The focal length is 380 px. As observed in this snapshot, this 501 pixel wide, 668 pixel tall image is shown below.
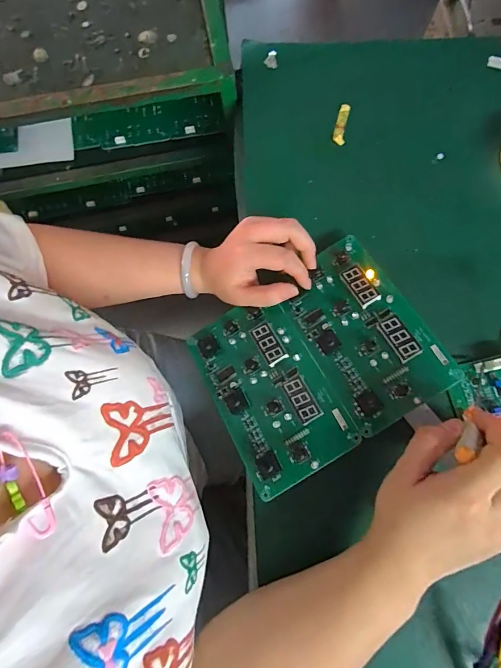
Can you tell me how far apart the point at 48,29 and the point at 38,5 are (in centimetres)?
4.6

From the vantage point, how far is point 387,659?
0.358 meters

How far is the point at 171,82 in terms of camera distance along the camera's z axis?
1.292ft

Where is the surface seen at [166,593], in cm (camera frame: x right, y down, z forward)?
(-5.0, 15.6, 25.8)

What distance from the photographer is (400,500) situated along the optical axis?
11.06 inches

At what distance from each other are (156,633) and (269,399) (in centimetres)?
17.4

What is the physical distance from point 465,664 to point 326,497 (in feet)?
0.495

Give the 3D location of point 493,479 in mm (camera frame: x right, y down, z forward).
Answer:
(154, 89, 245)

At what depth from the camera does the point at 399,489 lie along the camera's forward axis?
28.6 cm

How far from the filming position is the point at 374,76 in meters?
0.402

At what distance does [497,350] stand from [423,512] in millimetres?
187

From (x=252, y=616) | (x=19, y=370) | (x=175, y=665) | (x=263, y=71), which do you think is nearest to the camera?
(x=19, y=370)

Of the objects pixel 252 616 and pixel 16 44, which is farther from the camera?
pixel 16 44

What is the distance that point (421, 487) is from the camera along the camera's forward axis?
0.271m

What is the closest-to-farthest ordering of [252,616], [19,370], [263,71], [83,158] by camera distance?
[19,370] < [252,616] < [263,71] < [83,158]

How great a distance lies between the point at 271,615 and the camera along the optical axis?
31.4 cm

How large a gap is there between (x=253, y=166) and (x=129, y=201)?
35.4cm

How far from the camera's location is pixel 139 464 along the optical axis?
276mm

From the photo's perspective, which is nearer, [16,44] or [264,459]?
[264,459]

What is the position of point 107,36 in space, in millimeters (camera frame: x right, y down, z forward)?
(-172, -360, 414)

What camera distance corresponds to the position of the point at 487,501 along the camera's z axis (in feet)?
0.819

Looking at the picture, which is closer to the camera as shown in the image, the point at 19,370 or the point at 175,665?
the point at 19,370

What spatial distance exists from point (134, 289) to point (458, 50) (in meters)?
0.473
